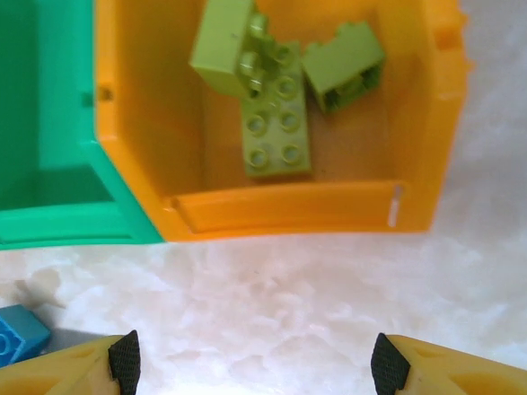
<question>To move the small lime green brick at (343, 67) toward the middle of the image, do I slide it right or left?</question>
<answer>left</answer>
<question>Which side of the light blue lego at (13, 337), left or right from the camera's view, is nearer to the small lime green brick at (343, 67) for a hand to reach in?</question>
<answer>right</answer>
<question>If the light blue lego at (13, 337) were nudged away from the picture's centre line, which way would it travel, left or right?</question>
<answer>left</answer>
<question>If a horizontal line sweeps down the photo from its top edge, which would it touch first, the light blue lego at (13, 337) or the small lime green brick at (343, 67)?</question>
<answer>the small lime green brick</answer>
